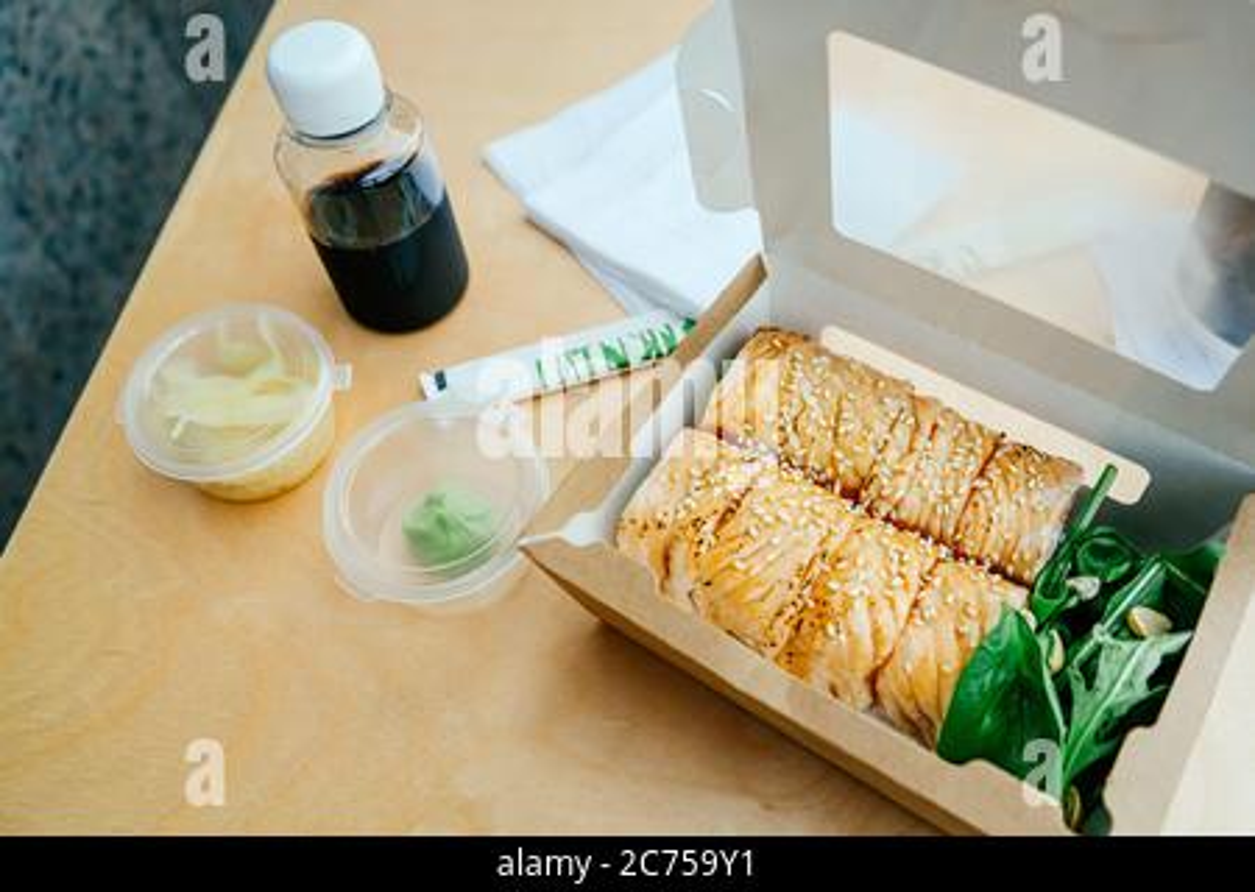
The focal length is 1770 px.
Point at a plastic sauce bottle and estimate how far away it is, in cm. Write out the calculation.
Position in the image: (366, 179)
Endpoints: (302, 26), (425, 324)
Span in the image = sqrt((425 - 302)^2 + (324 - 26)^2) = 322 px
True span ≈ 9.6 cm
Distance from the camera = focal length * true span / span in the image = 1770 * 9.6 / 322 = 52.8 cm
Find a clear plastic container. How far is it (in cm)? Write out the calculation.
Position in the image: (235, 402)
Endpoints: (121, 422), (350, 377)
Span in the image = sqrt((350 - 121)^2 + (422 - 377)^2) = 233 px
True span ≈ 6.9 cm
Distance from the camera = focal length * true span / span in the image = 1770 * 6.9 / 233 = 52.4 cm
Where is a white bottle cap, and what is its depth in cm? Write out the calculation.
Position in the image: (324, 79)
Endpoints: (283, 34), (366, 124)
Span in the image = sqrt((366 - 283)^2 + (124 - 34)^2) = 122 px
True span ≈ 3.3 cm
Distance from the camera = focal length * true span / span in the image = 1770 * 3.3 / 122 = 47.9 cm
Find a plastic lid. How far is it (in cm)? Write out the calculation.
Position in the image: (433, 503)
Endpoints: (338, 570), (528, 436)
Span in the image = sqrt((528 - 338)^2 + (570 - 436)^2) = 232 px
True span ≈ 6.9 cm
Distance from the camera = focal length * true span / span in the image = 1770 * 6.9 / 232 = 52.6 cm
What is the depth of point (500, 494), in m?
0.527
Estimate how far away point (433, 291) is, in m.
0.553
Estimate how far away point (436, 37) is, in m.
0.638
